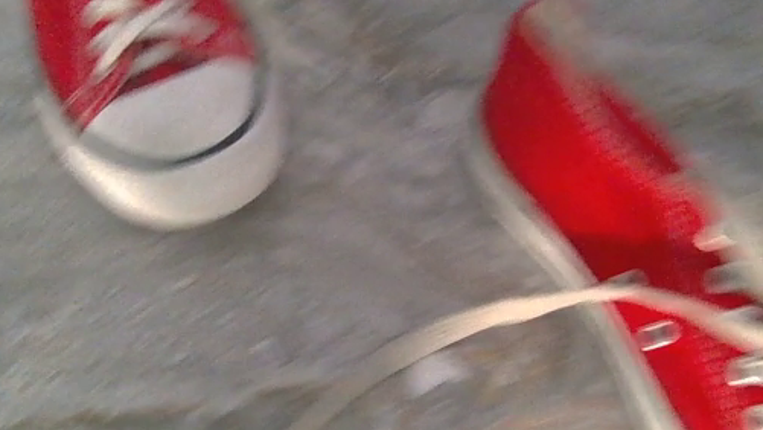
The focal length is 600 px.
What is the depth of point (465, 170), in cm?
26.6
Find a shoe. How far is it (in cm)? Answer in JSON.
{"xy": [160, 107], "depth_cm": 21.9}
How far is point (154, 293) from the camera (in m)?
0.237
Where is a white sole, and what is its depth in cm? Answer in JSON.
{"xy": [658, 427], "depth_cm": 20.5}
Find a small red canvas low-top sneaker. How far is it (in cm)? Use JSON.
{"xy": [584, 179], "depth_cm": 21.0}
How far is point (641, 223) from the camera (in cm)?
20.1
